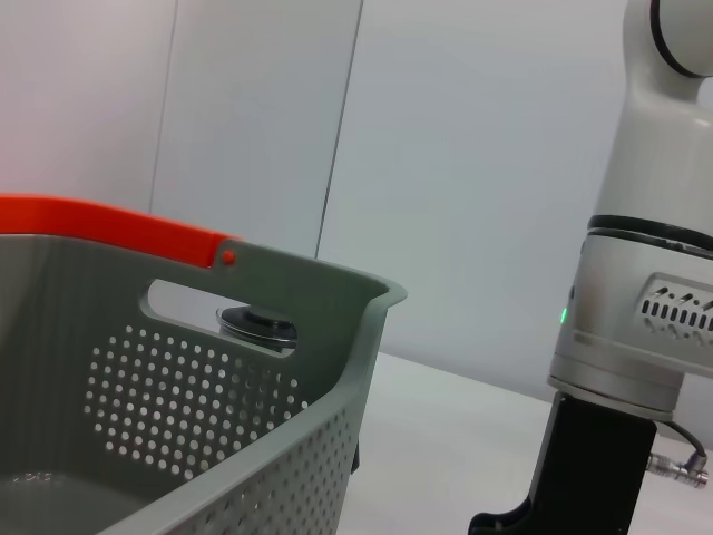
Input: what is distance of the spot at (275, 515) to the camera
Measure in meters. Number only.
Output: 0.256
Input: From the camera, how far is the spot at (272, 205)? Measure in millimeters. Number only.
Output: 924
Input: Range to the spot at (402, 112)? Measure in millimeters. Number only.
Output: 880
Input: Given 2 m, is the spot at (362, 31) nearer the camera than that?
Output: yes
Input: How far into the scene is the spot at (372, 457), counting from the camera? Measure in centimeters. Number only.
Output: 59.1
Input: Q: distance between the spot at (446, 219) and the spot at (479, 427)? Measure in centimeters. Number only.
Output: 28.8
